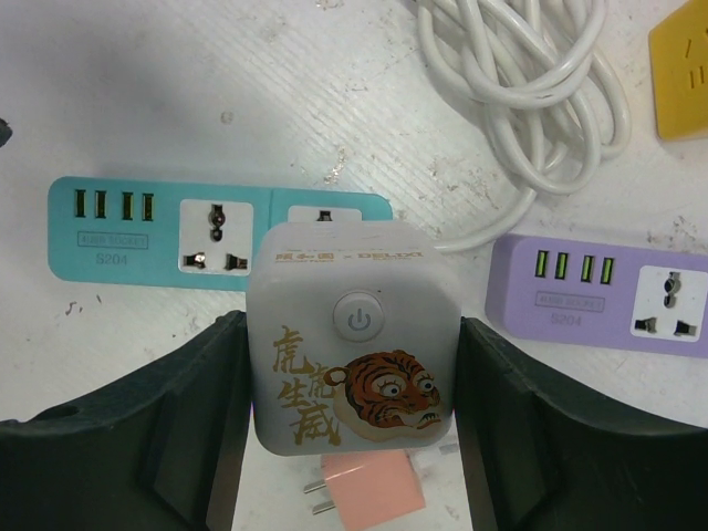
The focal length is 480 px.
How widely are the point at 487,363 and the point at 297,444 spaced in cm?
5.6

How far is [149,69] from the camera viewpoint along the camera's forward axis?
0.798 feet

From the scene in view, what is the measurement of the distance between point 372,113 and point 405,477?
183 mm

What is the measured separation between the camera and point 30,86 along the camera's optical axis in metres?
0.24

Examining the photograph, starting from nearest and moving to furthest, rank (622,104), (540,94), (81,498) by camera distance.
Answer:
(81,498) < (540,94) < (622,104)

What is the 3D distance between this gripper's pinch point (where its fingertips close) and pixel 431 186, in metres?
0.12

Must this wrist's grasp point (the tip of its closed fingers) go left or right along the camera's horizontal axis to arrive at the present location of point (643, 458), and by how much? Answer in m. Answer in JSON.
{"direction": "right", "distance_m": 0.030}

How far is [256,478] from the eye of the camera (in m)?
0.27

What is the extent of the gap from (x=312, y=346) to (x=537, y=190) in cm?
16.2

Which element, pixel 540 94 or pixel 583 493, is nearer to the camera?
pixel 583 493

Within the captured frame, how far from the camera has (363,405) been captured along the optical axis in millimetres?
124

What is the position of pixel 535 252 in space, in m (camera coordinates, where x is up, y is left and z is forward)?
(0.006, -0.085, 0.221)

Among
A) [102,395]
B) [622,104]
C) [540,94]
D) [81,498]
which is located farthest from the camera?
[622,104]

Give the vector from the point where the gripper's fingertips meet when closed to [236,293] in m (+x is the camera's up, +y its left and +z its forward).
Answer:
(0.003, 0.062, 0.105)

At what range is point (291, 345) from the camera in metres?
0.12

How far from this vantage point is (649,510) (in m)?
0.05

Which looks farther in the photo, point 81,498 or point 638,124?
point 638,124

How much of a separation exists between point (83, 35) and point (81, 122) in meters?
0.04

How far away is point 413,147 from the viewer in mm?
246

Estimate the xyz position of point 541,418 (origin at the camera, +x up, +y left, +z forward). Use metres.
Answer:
(-0.024, -0.030, 0.075)

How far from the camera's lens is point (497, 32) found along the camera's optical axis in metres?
0.22

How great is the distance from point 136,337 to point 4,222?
0.297 ft

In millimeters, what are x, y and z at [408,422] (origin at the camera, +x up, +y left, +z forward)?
(-41, -15, 126)

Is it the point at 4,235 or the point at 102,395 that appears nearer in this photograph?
the point at 102,395

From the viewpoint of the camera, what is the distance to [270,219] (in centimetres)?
22.0

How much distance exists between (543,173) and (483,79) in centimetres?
6.0

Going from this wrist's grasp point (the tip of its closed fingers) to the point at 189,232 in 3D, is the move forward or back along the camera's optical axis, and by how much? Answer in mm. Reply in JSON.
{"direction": "forward", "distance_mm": 72}
